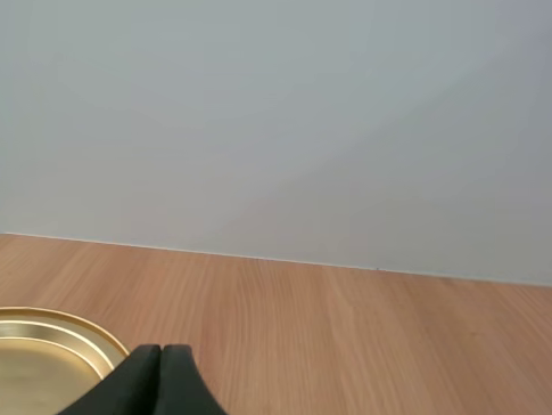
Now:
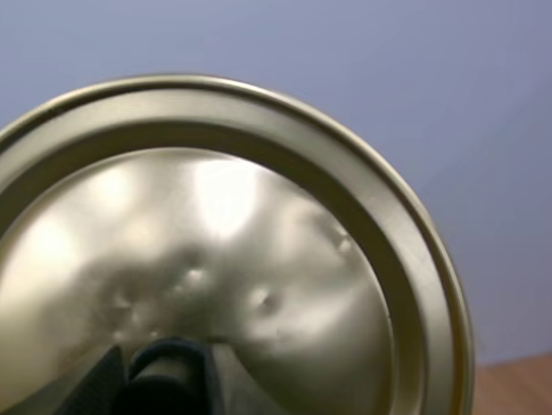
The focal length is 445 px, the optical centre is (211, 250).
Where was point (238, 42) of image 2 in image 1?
out of view
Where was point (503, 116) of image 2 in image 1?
out of view
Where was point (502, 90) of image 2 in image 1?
out of view
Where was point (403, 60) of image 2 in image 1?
out of view
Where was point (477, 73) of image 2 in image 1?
out of view
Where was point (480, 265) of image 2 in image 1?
out of view
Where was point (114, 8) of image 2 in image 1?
out of view
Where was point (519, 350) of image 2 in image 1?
out of view
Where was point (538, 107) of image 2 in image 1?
out of view
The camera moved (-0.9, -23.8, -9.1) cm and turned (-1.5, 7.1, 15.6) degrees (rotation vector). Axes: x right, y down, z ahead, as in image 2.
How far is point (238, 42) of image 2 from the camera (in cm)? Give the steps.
In image 1: out of view, so can't triangulate
Depth by eye ≈ 36.5 cm
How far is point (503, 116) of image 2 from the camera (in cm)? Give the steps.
In image 1: out of view, so can't triangulate
Depth by eye ≈ 42.9 cm
